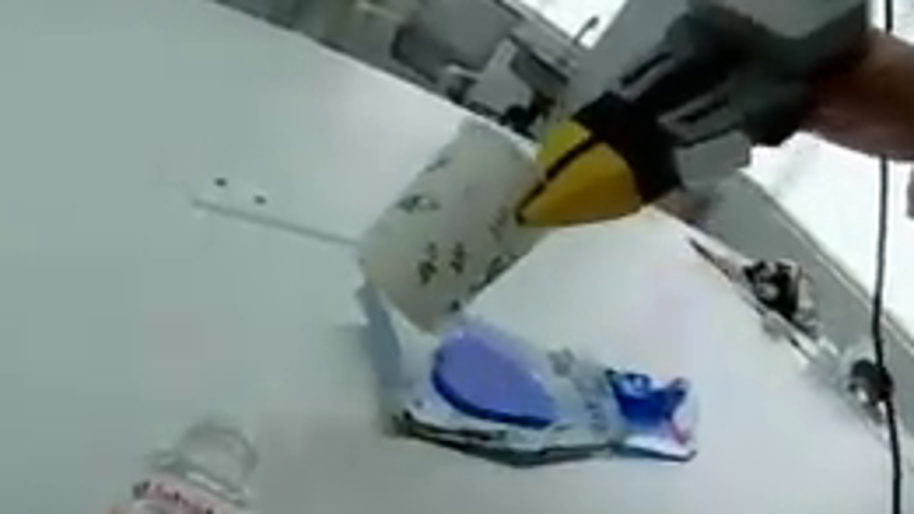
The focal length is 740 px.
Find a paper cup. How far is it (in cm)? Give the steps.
Position in the image: (446, 236)
Opposite edges: (388, 301), (530, 151)
Size in the image = √((530 - 388)² + (301 - 151)²) = 207 px
Actual size ≈ 8.8 cm
Distance from the camera = focal length × actual size / size in the image = 740 × 8.8 / 207 = 31.5 cm
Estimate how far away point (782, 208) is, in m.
2.540
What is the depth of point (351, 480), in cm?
37.0
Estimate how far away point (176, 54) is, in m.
0.694
